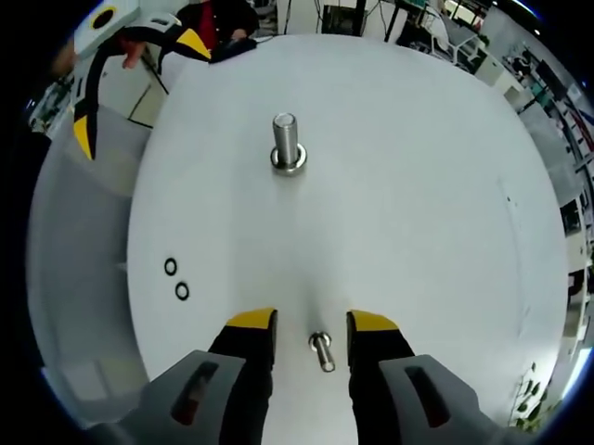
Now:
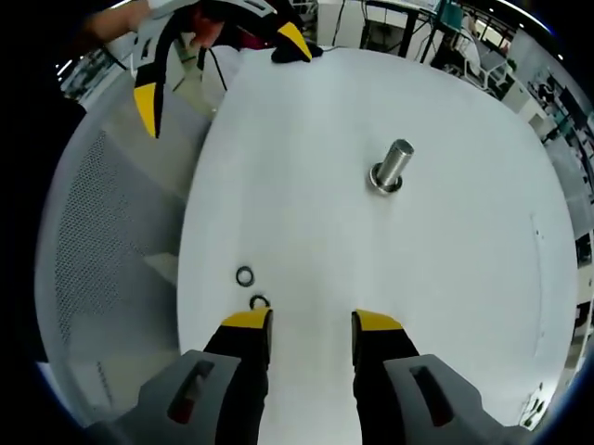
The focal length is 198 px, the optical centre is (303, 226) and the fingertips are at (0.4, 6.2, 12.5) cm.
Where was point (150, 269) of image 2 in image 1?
[111, 270]
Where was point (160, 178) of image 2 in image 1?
[115, 186]
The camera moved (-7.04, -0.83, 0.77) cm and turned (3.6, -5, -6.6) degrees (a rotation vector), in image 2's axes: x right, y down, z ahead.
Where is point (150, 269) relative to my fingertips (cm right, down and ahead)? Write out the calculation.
Match in image 1: (111, 270)
Lens distortion: too large to triangulate
Depth by eye ~ 15.9 cm
Right of the camera ~ -16.1 cm
Down from the camera ~ 4.5 cm
From the fingertips = (right, down, depth) - fingertips = (-16.1, 4.5, 15.9) - (0.4, 6.2, 12.5) = (-16.5, -1.7, 3.4) cm
Between the fingers? no
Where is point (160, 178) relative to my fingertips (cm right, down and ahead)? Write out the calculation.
Match in image 1: (115, 186)
Lens distortion: too large to triangulate
Depth by eye ~ 17.7 cm
Right of the camera ~ -16.4 cm
Down from the camera ~ -5.5 cm
From the fingertips = (right, down, depth) - fingertips = (-16.4, -5.5, 17.7) - (0.4, 6.2, 12.5) = (-16.8, -11.7, 5.2) cm
Between the fingers? no
